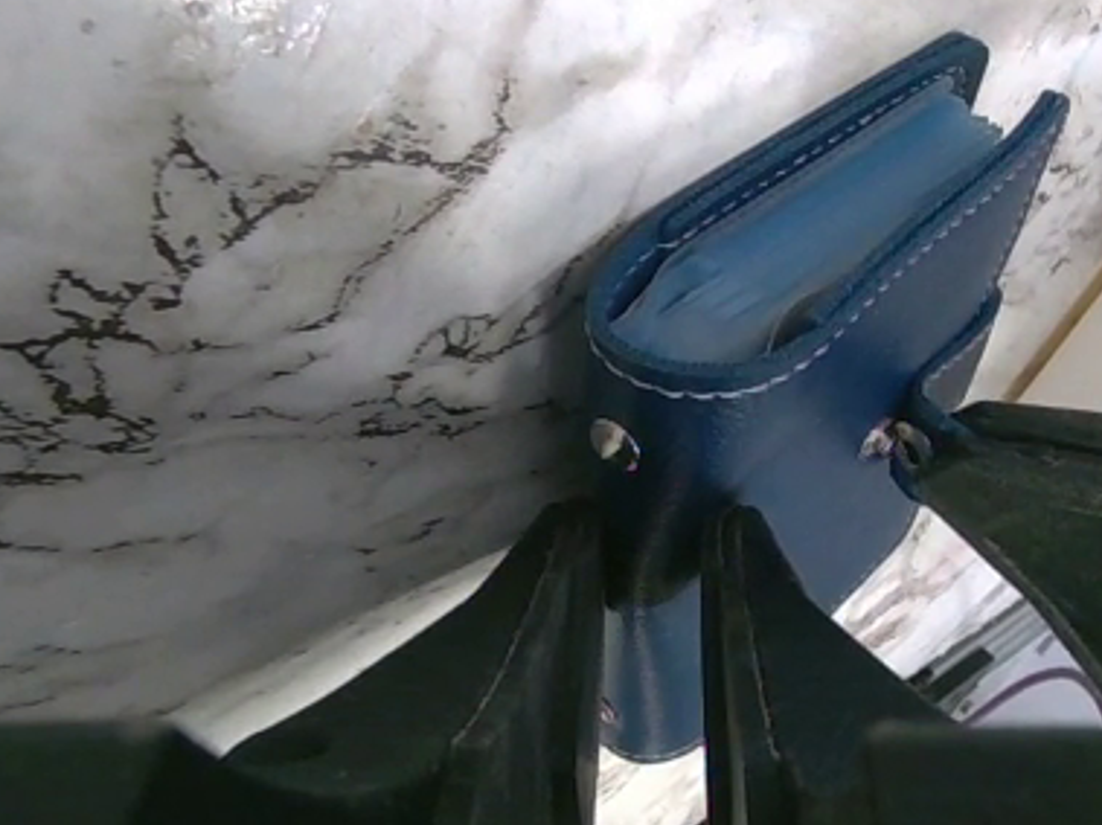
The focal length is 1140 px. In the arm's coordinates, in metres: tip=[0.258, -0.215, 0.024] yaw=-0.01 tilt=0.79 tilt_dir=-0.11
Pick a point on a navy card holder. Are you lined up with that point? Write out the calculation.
Navy card holder: pixel (771, 315)
Spot straight below the gripper: (656, 530)
Offset right in the picture ~ 0.015 m
Offset up in the picture ~ 0.035 m
Picture right, in the arm's axes = (cos(yaw), sin(yaw)) = (cos(-0.01), sin(-0.01)) = (1.000, -0.010)
Picture up, in the arm's axes = (-sin(yaw), cos(yaw)) = (0.010, 1.000)
Move = offset right * picture right + offset up * picture up = 0.015 * (1.000, -0.010) + 0.035 * (0.010, 1.000) = (0.015, 0.035) m
Goal = tip + move = (0.258, -0.215) + (0.015, 0.035) = (0.273, -0.180) m
Length of the move = sqrt(0.015**2 + 0.035**2) = 0.038 m
Lined up (within 0.02 m)? 0.038 >= 0.02, so no
